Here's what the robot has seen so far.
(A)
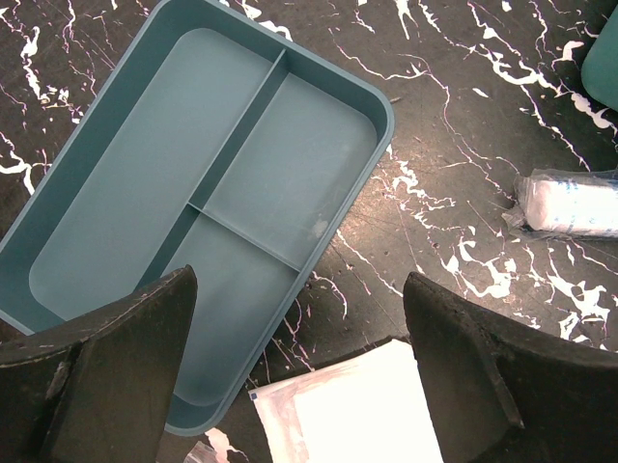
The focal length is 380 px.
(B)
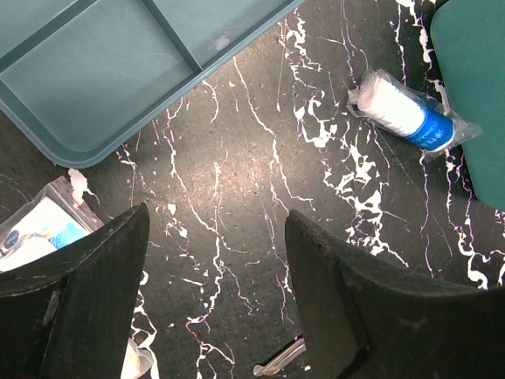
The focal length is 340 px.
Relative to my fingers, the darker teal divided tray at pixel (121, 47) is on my left.
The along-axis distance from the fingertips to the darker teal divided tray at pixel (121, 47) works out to 124 mm.
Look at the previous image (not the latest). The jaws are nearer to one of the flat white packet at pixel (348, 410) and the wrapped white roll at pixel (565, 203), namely the flat white packet.
